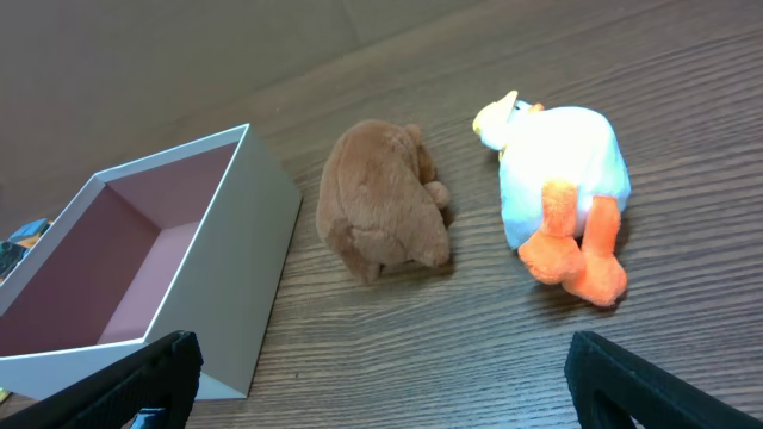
Measured left/right from the fingertips, the white-and-orange plush toy sits 0.10 metres right.
Measured along the approach axis, the fingertips are short of the brown plush by 0.14 metres.
The gripper's remaining advance to be level with the white-and-orange plush toy is 0.12 metres.
